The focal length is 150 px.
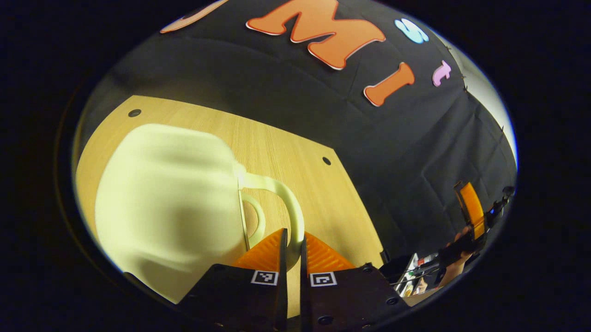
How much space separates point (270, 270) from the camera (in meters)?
0.07

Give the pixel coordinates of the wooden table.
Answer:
(286,143)

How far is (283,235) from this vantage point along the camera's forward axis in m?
0.12

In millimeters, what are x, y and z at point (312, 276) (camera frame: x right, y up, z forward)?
(9, -63, 57)

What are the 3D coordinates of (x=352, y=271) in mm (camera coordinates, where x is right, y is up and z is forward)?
(31, -63, 57)

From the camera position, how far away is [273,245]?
10.2 cm

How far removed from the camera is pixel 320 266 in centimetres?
7.1

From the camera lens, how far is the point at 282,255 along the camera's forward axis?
8.6cm

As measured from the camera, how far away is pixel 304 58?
350 mm

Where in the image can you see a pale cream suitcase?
[171,198]

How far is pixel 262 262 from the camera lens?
7.7 centimetres

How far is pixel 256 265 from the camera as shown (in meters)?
0.07
